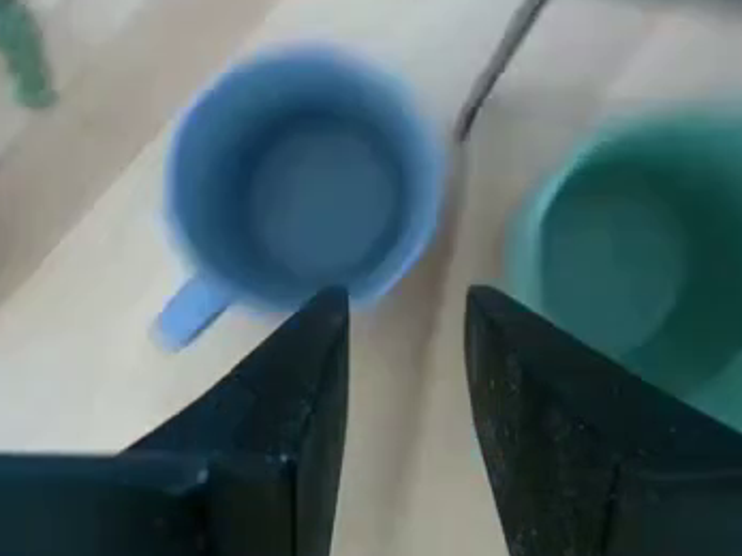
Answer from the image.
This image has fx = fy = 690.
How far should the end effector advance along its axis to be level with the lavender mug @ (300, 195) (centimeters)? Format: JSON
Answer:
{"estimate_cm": 20.5}
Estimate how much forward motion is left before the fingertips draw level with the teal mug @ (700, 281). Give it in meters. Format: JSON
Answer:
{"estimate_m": 0.143}
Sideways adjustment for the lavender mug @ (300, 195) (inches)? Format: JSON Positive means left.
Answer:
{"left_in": 1.1}
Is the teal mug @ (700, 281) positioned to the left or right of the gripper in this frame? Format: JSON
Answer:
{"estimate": "right"}
